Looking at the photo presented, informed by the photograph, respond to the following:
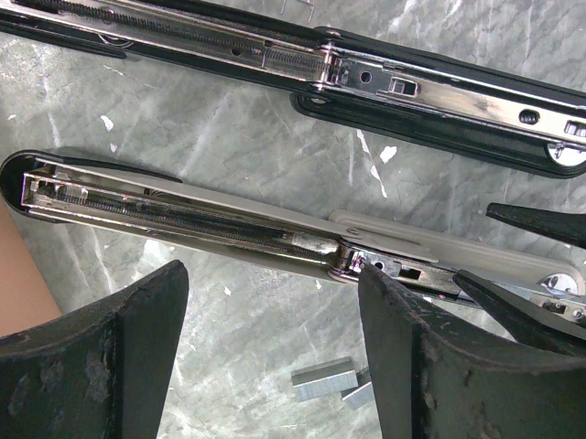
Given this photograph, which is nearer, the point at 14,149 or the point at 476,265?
the point at 14,149

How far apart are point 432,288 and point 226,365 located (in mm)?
117

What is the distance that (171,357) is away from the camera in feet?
0.42

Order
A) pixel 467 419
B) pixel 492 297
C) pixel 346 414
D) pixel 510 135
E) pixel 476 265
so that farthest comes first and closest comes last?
pixel 346 414, pixel 476 265, pixel 510 135, pixel 492 297, pixel 467 419

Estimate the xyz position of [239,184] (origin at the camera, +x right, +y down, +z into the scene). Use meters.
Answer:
(-0.025, -0.017, 0.187)

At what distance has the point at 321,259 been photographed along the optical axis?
178 mm

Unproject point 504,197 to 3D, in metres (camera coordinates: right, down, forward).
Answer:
(0.109, -0.012, 0.205)

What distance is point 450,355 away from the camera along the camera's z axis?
6.7cm

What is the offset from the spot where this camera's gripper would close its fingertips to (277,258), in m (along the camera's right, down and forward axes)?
(0.001, -0.001, 0.026)

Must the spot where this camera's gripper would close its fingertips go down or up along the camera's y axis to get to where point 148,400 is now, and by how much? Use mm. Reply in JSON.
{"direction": "down", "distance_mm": 31}

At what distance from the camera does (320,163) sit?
0.19 meters

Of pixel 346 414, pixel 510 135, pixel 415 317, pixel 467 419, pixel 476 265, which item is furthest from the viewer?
pixel 346 414

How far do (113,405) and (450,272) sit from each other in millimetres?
151

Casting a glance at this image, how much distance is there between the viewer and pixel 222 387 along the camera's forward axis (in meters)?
0.22

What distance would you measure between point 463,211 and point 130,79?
17.1 centimetres

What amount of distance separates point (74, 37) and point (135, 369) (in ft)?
0.41

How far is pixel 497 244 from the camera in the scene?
8.38 inches

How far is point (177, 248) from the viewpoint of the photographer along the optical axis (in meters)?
0.19

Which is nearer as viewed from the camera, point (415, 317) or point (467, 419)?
point (467, 419)

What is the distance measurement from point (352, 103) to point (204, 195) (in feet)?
0.24

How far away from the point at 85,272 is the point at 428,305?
0.537 ft

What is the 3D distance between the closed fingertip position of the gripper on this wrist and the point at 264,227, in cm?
2.9

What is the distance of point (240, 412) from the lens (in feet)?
0.75

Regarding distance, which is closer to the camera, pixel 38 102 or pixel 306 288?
pixel 38 102

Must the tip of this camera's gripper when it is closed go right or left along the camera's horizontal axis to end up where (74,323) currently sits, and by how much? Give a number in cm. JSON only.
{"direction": "left", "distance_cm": 4.0}

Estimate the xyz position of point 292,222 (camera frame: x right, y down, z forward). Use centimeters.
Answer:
(0.0, 0.1, 17.4)

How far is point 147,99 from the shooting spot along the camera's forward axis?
17.1cm
